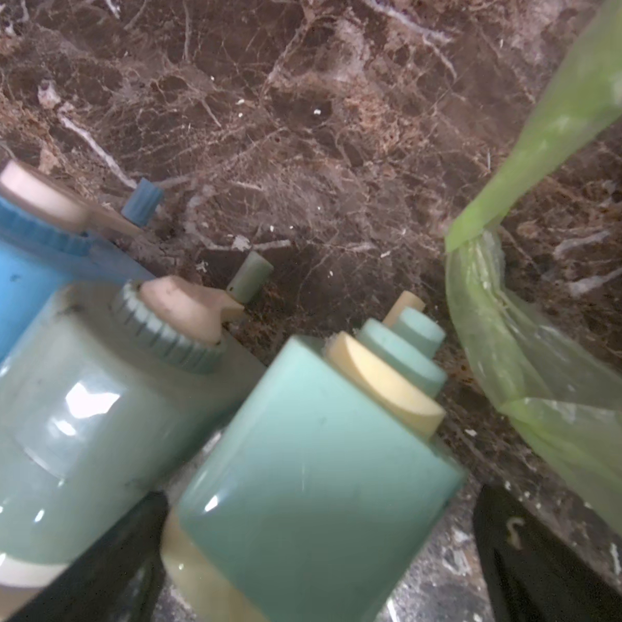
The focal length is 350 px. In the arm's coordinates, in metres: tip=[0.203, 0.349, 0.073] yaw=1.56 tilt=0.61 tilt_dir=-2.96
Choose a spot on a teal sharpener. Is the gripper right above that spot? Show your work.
Teal sharpener: pixel (315, 429)
Spot straight below the gripper: (328, 508)
Error right in the image ≈ 0.000 m
Error up in the image ≈ 0.023 m
Image right, in the arm's axes = (cos(yaw), sin(yaw)) = (cos(1.56), sin(1.56)) = (0.011, 1.000)
Image up, in the arm's axes = (-sin(yaw), cos(yaw)) = (-1.000, 0.011)
Move = error right * image right + error up * image up = 0.000 * (0.011, 1.000) + 0.023 * (-1.000, 0.011) = (-0.023, 0.000) m
New position = tip + move = (0.203, 0.349) + (-0.023, 0.000) = (0.180, 0.349) m
Length of the move = sqrt((-0.023)^2 + 0.000^2) = 0.023 m
Lined up (within 0.02 m)? 0.023 >= 0.02, so no
